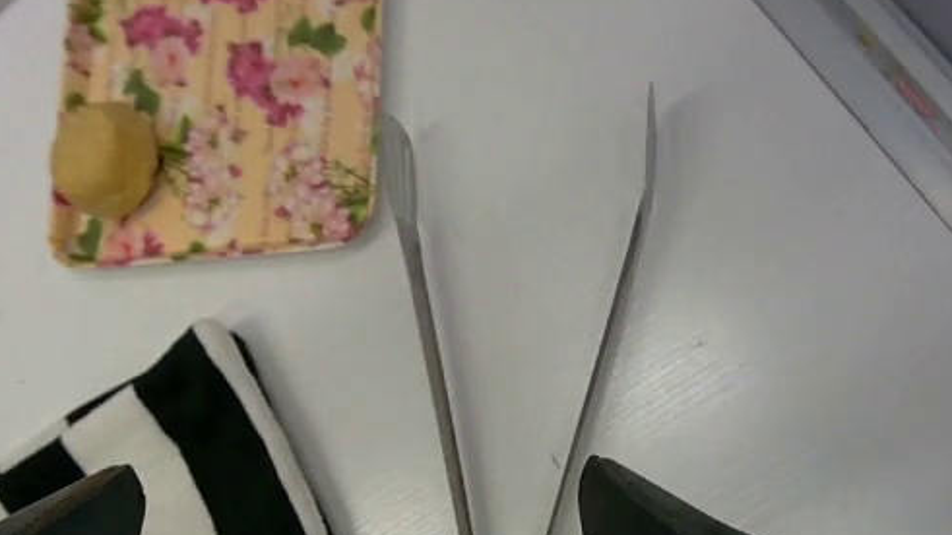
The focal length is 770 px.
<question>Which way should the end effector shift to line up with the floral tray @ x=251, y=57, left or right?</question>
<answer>left</answer>
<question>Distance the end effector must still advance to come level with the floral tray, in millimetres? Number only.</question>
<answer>347</answer>
